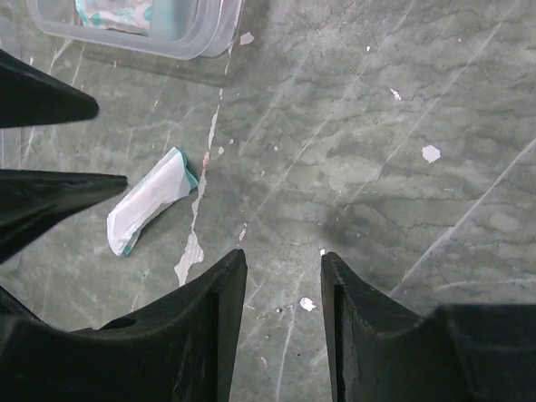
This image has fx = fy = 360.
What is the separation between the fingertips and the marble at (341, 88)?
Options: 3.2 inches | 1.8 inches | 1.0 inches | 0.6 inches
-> 3.2 inches
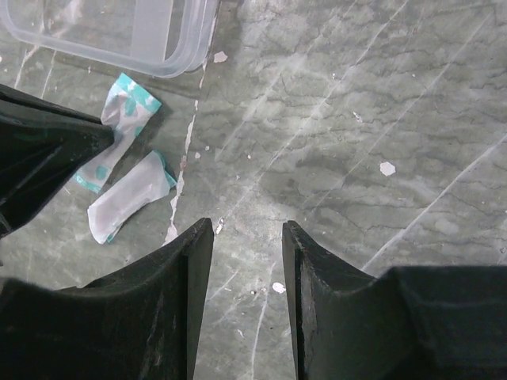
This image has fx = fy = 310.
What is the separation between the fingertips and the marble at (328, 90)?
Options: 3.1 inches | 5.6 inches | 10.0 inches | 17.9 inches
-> 3.1 inches
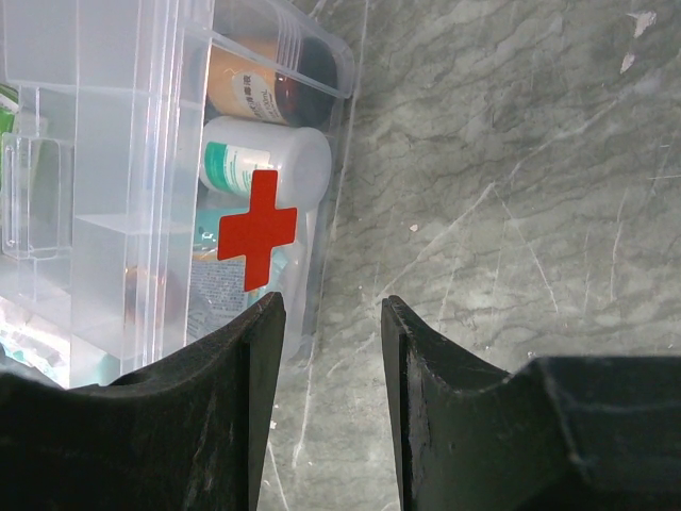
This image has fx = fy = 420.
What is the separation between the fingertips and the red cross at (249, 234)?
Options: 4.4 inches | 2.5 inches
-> 2.5 inches
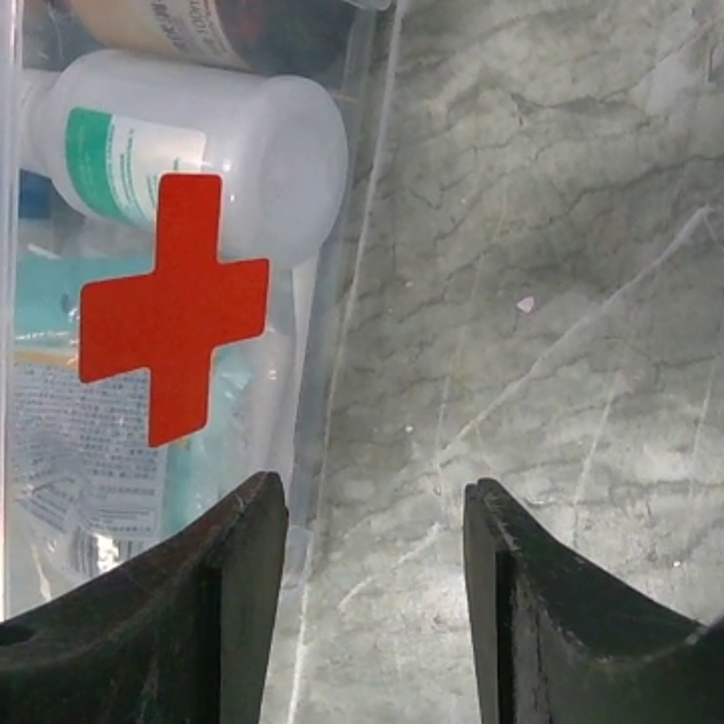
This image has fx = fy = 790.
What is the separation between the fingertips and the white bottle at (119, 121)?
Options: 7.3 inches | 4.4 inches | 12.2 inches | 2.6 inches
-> 4.4 inches
